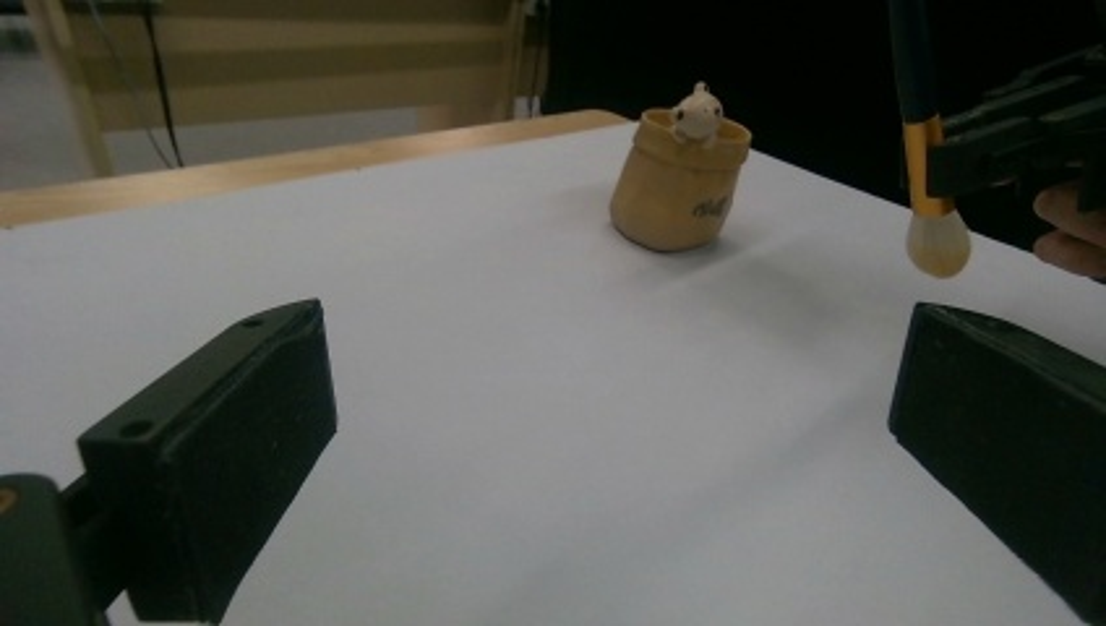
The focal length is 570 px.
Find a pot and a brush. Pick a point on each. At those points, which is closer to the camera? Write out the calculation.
Pot: pixel (679, 191), depth ≈ 35.7 cm
Brush: pixel (922, 160), depth ≈ 23.6 cm
Compare the depths: 23.6 < 35.7
Closer to the camera: brush
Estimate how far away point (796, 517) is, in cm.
21.8
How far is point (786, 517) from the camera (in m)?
0.22
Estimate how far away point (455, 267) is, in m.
0.33
